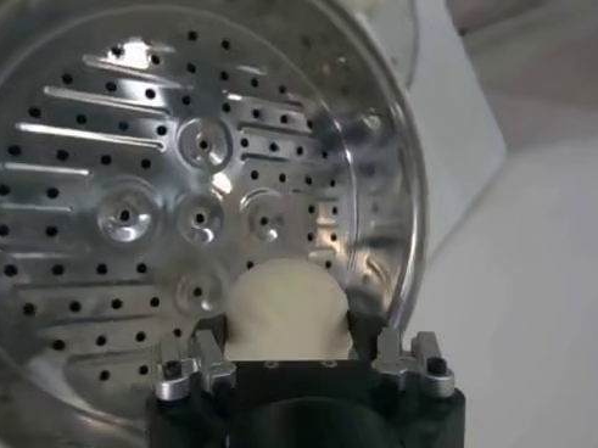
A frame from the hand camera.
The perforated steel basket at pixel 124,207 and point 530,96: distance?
About 93.3 centimetres
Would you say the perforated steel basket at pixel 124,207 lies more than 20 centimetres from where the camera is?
Yes
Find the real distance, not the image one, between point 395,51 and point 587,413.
About 48.6 centimetres
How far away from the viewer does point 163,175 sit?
About 26.4 centimetres
